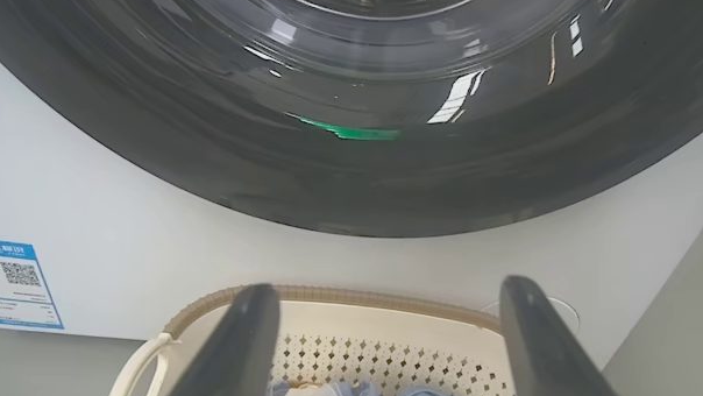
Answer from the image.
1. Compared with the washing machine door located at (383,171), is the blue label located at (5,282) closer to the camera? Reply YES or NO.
NO.
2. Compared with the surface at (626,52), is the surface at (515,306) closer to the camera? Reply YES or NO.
YES.
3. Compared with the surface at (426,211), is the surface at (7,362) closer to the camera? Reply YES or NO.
NO.
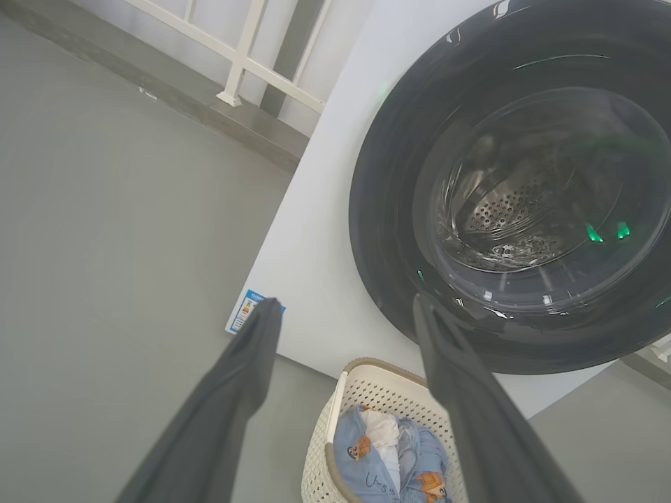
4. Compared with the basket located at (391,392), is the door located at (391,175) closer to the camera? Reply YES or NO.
YES.
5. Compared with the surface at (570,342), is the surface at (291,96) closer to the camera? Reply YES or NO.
NO.
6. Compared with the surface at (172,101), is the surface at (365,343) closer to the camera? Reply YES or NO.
YES.
